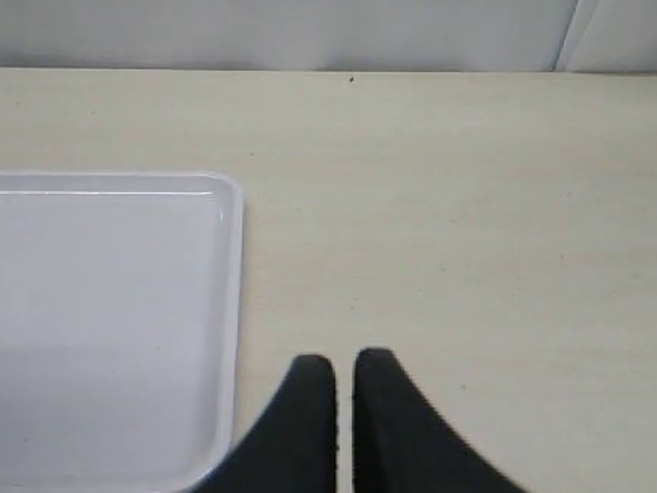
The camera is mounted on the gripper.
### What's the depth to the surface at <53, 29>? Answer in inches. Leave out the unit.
27.0

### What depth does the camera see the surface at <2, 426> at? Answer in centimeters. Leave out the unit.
34.8

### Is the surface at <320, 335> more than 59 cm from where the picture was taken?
no

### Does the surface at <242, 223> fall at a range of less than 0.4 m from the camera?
no

